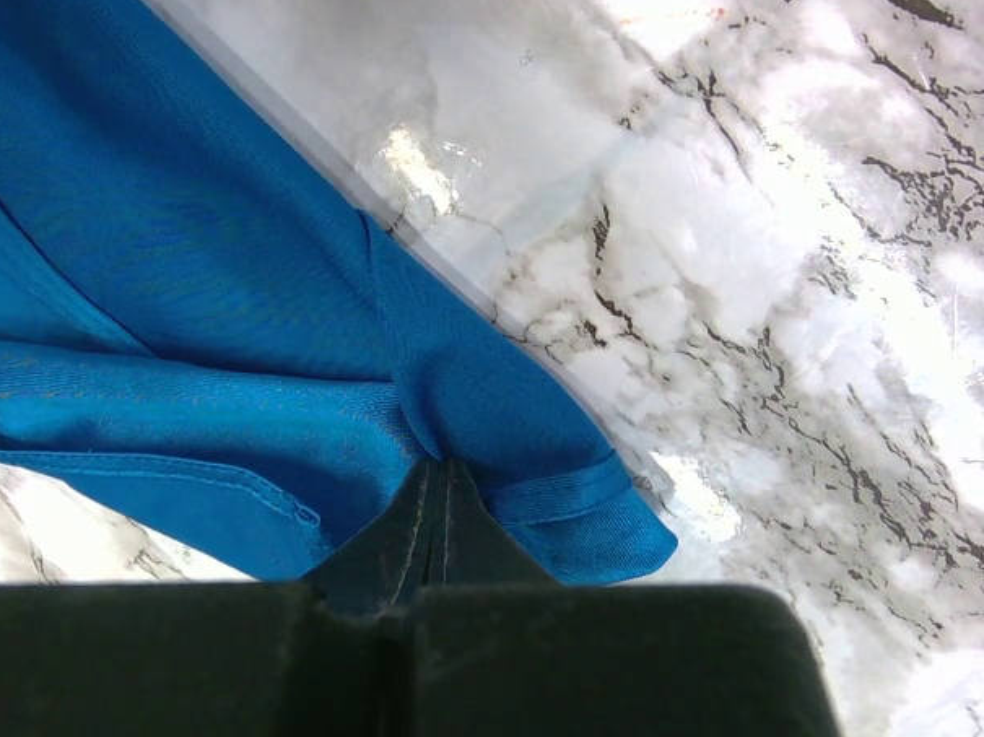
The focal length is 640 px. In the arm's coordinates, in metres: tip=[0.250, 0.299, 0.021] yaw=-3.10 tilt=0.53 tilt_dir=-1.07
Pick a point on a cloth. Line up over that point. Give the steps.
Cloth: at (191, 337)
Spot straight below the gripper: (447, 462)
Error right in the picture ≈ -0.063 m
Error up in the picture ≈ 0.028 m
Picture right, in the arm's axes = (cos(yaw), sin(yaw)) = (cos(-3.10), sin(-3.10)) = (-0.999, -0.042)
Picture up, in the arm's axes = (-sin(yaw), cos(yaw)) = (0.042, -0.999)
Move = error right · picture right + error up · picture up = -0.063 · (-0.999, -0.042) + 0.028 · (0.042, -0.999) = (0.064, -0.025) m
Target = tip + move = (0.250, 0.299) + (0.064, -0.025) = (0.314, 0.274) m
Length of the move = √(0.064² + (-0.025)²) = 0.069 m
Lined up already (within 0.02 m)? 0.069 ≥ 0.02, so no
